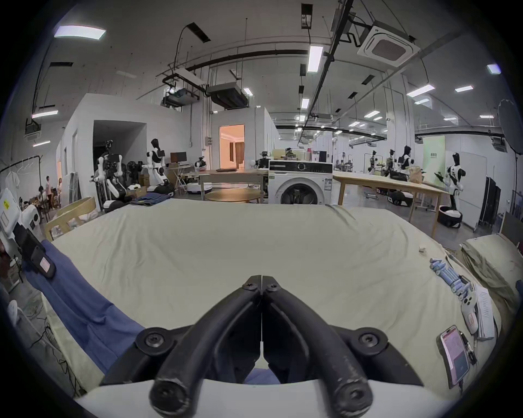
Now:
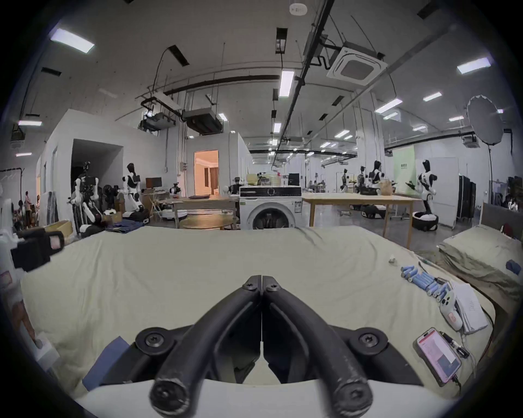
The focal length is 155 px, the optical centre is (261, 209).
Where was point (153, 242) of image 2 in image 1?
[179, 214]
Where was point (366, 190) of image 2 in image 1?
[395, 174]
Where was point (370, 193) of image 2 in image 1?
[399, 178]
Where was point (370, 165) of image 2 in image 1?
[399, 150]
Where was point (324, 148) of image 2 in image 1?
[352, 127]
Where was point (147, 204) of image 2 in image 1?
[171, 178]
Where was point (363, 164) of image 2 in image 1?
[393, 148]
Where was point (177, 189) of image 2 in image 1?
[203, 163]
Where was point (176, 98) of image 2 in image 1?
[199, 73]
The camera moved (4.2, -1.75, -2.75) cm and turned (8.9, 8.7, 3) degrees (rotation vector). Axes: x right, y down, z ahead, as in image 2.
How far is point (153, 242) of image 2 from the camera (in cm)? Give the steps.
Match in image 1: (179, 214)
Lens distortion: too large to triangulate
Depth by eye ≈ 72.8 cm
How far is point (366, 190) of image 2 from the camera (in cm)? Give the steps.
Match in image 1: (395, 174)
Lens distortion: too large to triangulate
Depth by eye ≈ 185.2 cm
